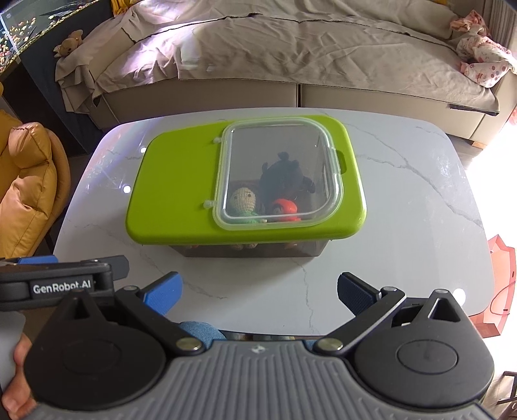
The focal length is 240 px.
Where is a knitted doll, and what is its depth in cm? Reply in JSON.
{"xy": [244, 201], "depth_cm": 33.7}
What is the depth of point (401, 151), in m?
0.540
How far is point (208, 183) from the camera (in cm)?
35.9
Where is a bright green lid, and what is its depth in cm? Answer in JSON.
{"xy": [174, 194], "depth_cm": 35.9}
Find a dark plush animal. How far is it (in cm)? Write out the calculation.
Position in the image: (283, 176)
Endpoints: (259, 186), (301, 171)
Size in the image = √((301 - 259)² + (186 - 171)²) = 45 px
Real size ≈ 6.7 cm
Distance from the camera = focal length × real size / size in the image = 240 × 6.7 / 45 = 35.7 cm
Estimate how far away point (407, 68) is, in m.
0.743
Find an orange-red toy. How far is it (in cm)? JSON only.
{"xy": [283, 207], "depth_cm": 32.6}
